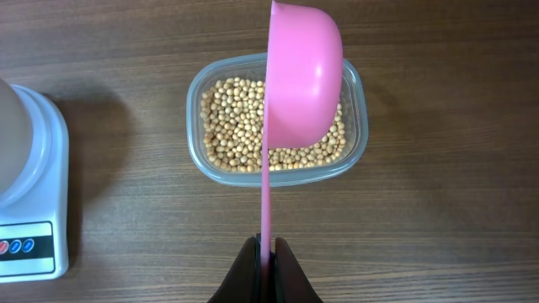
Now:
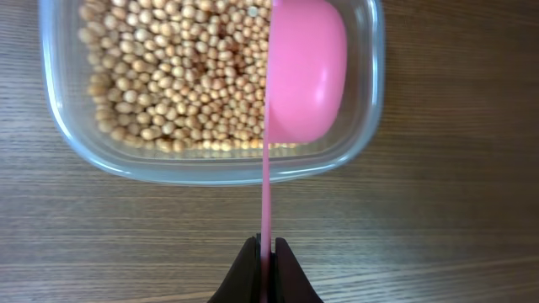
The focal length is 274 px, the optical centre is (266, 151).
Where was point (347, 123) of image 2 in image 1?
[351, 144]
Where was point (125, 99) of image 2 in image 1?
[221, 144]
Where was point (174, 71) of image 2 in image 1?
[245, 127]
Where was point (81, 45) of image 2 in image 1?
[201, 120]
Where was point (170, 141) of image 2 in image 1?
[245, 167]
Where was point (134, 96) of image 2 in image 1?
[225, 142]
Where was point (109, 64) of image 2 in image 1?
[213, 127]
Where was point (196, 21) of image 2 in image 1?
[256, 99]
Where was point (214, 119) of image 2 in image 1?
[269, 153]
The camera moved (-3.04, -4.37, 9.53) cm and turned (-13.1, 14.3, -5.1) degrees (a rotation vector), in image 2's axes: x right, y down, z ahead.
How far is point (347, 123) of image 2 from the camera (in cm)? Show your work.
Match in image 1: (351, 144)
Lens distortion: small
With the camera's turn undone = (351, 144) rotated by (13.1, -14.3, 5.1) degrees = (284, 86)
Parallax in x = 284 - 347 = -63 px
Pixels from centre = 284 - 266 = 18 px
Depth = (focal length · move right - pixels from centre · move ahead) / parallax = (274 · (-3.04) - 18 · 9.53) / (-63) = (-832.96 - 171.54) / (-63) = -1004.5 / (-63) = 15.9 cm
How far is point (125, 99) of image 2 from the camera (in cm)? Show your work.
Match in image 1: (221, 144)
Lens distortion: small
With the camera's turn undone = (221, 144) rotated by (13.1, -14.3, 5.1) degrees = (147, 69)
Parallax in y = 69 - 99 = -30 px
Pixels from centre = 69 - 151 = -82 px
Depth = (focal length · move down - pixels from centre · move ahead) / parallax = (274 · (-4.37) - (-82) · 9.53) / (-30) = (-1197.38 - (-781.46)) / (-30) = -415.92 / (-30) = 13.9 cm
